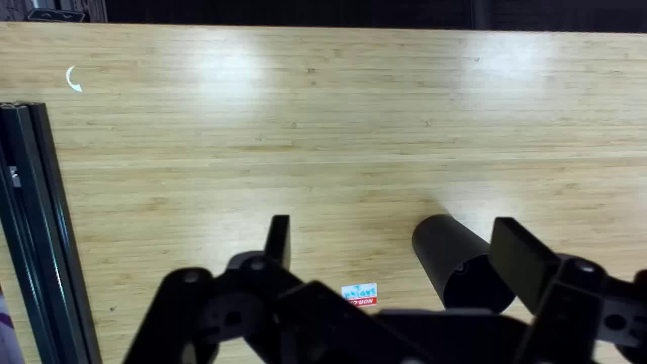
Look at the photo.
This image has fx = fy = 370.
Question: Tell me if point x=449, y=220 is nearer to the camera than 20cm. Reply YES or NO.
Answer: NO

Question: Tell me if point x=160, y=133 is nearer to the camera than 90cm. Reply YES or NO.
Answer: YES

Question: Tell me if point x=624, y=140 is nearer to the camera than 80cm. Reply YES or NO.
Answer: YES

Question: Tell me if point x=196, y=215 is nearer to the camera than 21cm. Reply YES or NO.
Answer: NO

Question: Tell me if point x=426, y=21 is nearer to the camera than 60cm. Reply YES or NO.
Answer: NO

Question: Tell me if point x=269, y=202 is nearer to the camera than 30cm. Reply YES or NO.
Answer: NO

Question: i need the depth for point x=168, y=254
(in cm) Roughly is fine.
Answer: about 48cm

Question: How far is point x=160, y=133 from point x=426, y=21? (in cm) Roughly is fine.
Answer: about 112cm

